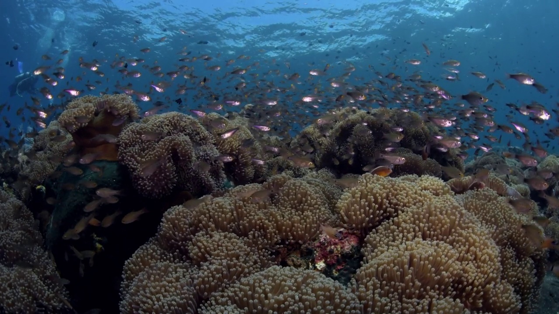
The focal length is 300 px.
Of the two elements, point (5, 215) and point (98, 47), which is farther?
point (98, 47)

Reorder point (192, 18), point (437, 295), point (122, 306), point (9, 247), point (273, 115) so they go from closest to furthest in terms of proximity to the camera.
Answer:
1. point (437, 295)
2. point (122, 306)
3. point (9, 247)
4. point (273, 115)
5. point (192, 18)

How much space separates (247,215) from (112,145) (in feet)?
10.1

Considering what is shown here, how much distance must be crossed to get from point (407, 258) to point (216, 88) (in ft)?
56.7

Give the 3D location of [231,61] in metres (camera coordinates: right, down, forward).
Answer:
(-3.04, -6.04, 18.84)

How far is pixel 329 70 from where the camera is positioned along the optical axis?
51031mm

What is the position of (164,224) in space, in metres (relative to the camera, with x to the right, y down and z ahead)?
(-1.46, 0.86, 3.80)

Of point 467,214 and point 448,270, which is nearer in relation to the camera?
point 448,270

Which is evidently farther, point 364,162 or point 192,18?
point 192,18

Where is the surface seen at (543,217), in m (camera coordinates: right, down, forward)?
(4.01, 0.92, 4.55)

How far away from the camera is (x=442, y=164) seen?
8047 mm

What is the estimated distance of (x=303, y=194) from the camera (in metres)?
3.88

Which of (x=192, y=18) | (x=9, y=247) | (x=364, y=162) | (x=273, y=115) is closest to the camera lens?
(x=9, y=247)

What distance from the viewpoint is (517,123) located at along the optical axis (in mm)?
9805

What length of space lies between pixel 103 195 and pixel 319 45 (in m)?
45.6

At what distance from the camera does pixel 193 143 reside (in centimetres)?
512

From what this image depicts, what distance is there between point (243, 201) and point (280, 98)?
1098cm

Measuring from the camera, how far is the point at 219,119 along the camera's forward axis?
20.0 ft

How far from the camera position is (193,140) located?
518 cm

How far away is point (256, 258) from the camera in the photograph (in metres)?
3.24

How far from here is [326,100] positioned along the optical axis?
13.8 meters

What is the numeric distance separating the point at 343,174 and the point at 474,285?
5050mm

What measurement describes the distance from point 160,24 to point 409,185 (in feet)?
144
